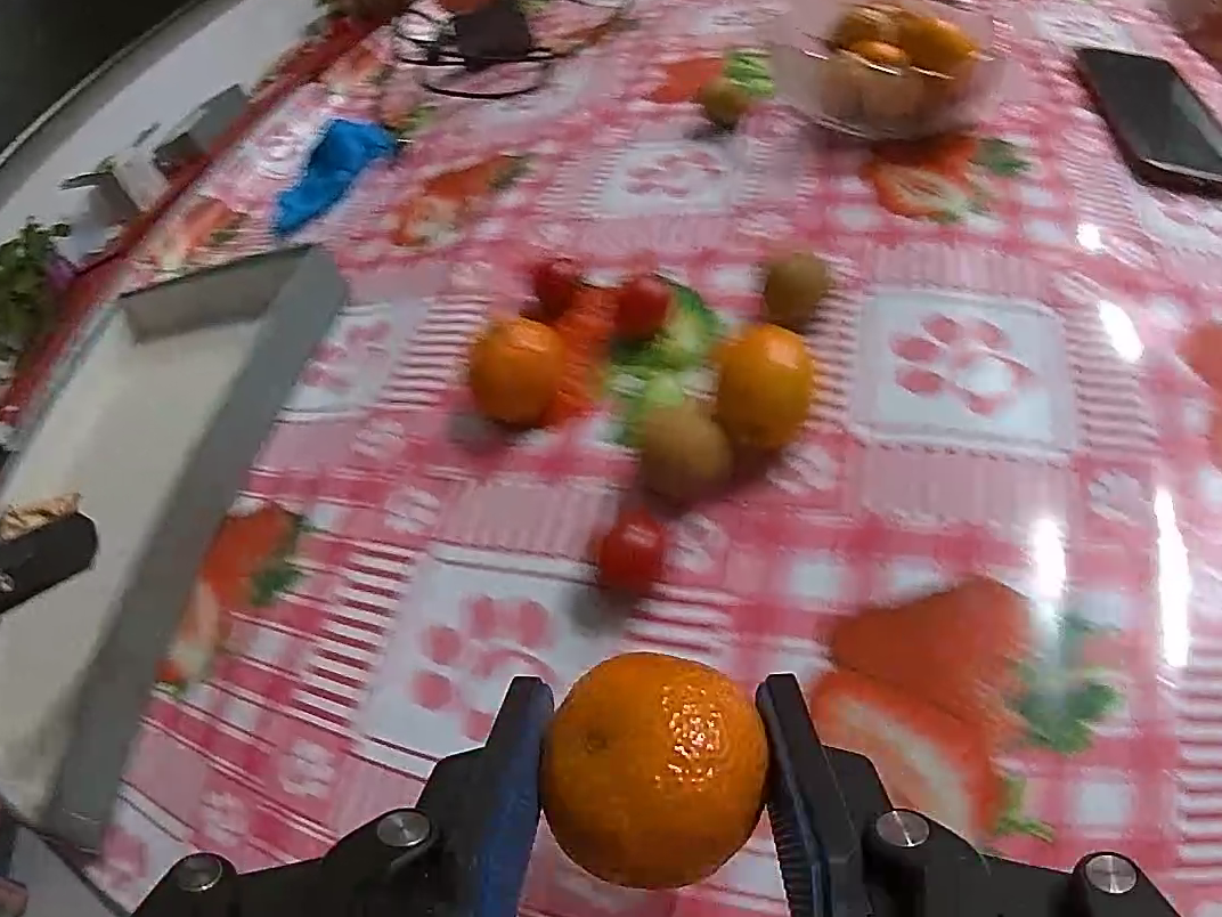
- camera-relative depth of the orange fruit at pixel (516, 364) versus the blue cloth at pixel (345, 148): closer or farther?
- Closer.
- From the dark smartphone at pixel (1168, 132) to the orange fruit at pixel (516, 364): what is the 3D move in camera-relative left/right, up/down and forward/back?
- Left: 304 mm; down: 145 mm; back: 27 mm.
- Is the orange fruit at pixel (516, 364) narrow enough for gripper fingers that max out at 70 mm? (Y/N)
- Y.
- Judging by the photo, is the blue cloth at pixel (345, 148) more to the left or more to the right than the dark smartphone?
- Left.
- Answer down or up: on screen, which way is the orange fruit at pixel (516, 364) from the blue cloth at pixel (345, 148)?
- Down.
